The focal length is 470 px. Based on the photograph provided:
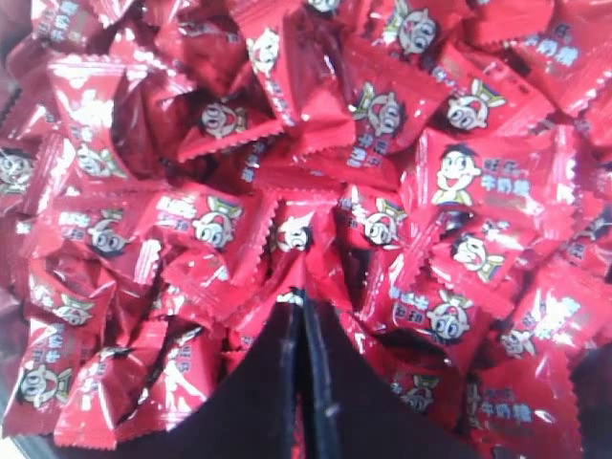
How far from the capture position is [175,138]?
13.6cm

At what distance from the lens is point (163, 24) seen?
14.4 centimetres

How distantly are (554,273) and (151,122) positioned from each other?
0.12m

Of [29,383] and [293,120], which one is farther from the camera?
[29,383]

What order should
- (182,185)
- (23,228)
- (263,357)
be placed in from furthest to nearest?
1. (23,228)
2. (182,185)
3. (263,357)

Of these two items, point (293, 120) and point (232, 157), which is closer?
point (293, 120)

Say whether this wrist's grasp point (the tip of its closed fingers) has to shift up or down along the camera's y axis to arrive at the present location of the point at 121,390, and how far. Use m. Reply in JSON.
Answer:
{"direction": "down", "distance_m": 0.025}

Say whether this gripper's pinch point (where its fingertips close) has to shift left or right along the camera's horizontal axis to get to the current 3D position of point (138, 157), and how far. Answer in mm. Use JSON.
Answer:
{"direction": "left", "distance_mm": 46}

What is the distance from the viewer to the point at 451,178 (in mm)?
123

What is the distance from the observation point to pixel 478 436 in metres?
0.14

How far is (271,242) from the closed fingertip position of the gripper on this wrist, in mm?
35

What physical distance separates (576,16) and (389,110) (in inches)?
1.91

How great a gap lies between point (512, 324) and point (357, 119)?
0.07 m

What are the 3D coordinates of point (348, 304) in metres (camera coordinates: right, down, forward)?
(0.014, 0.031, 0.151)

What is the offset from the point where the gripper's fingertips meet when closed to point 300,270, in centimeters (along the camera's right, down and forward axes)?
(-0.1, -1.3, 2.3)

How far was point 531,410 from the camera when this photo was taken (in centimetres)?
12.6

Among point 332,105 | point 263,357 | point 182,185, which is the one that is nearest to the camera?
point 263,357

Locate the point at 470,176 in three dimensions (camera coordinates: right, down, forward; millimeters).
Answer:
(43, -8, 121)

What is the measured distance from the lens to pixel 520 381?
13.0 cm

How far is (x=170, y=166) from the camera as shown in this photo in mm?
140

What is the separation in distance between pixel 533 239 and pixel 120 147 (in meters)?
0.11

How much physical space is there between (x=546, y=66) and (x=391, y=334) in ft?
0.29

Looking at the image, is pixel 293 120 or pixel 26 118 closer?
pixel 293 120

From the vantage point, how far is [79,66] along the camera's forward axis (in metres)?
0.13

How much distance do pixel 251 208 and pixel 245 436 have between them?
8.5 cm

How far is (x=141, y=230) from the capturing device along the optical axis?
144 mm

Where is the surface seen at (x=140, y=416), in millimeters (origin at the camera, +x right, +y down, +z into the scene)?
(-53, 67, 153)
